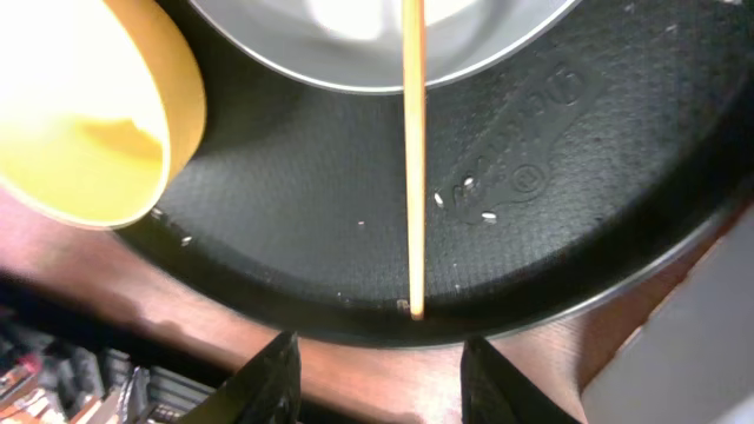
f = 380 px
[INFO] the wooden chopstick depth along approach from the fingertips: 0.084 m
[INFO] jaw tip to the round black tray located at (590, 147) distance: 0.130 m
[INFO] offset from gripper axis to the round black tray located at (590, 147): right: 0.092 m, up: 0.028 m
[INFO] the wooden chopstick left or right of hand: right
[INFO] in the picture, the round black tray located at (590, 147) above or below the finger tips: above
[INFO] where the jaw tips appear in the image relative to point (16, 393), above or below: above
